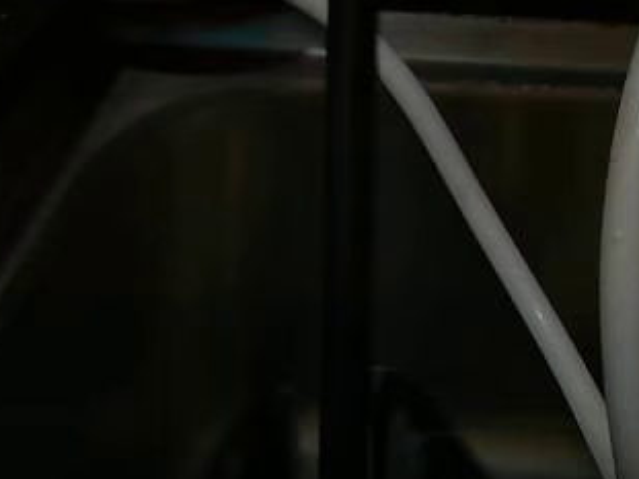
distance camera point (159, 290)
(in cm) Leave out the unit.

28.2

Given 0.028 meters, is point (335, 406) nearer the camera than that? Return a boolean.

false

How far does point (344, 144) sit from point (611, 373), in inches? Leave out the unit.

4.9

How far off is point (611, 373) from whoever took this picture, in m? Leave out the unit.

0.169

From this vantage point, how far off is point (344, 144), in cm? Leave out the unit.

6.5

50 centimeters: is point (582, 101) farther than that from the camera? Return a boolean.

false

